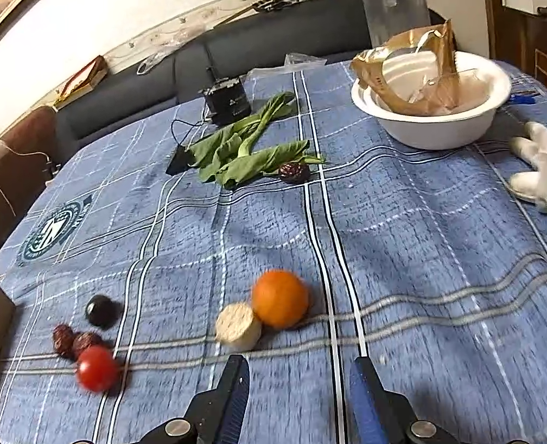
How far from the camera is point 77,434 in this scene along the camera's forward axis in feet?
0.533

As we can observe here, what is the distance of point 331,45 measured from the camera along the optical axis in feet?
3.615

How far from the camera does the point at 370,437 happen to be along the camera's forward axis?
0.075m

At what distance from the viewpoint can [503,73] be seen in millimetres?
234

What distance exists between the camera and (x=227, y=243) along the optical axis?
0.818 ft

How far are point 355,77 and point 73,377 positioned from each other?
50.9cm

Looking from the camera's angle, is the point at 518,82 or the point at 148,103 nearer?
the point at 518,82

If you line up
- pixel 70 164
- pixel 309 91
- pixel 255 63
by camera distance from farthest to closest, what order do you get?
1. pixel 255 63
2. pixel 70 164
3. pixel 309 91

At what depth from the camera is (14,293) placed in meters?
0.327

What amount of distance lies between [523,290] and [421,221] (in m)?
0.082

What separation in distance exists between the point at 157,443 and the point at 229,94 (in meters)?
0.450

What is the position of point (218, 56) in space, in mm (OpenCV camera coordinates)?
(-219, -659, 1192)

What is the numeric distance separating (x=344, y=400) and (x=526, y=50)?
1129mm

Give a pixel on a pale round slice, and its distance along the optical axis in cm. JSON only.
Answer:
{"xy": [238, 326], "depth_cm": 17.5}

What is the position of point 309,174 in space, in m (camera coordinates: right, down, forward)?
(0.031, -0.042, 0.291)

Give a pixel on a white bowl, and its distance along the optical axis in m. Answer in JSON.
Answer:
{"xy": [432, 108], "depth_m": 0.256}

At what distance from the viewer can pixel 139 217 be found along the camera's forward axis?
0.344 metres

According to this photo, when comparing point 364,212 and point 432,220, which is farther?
point 364,212

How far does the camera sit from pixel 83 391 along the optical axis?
18.9 centimetres
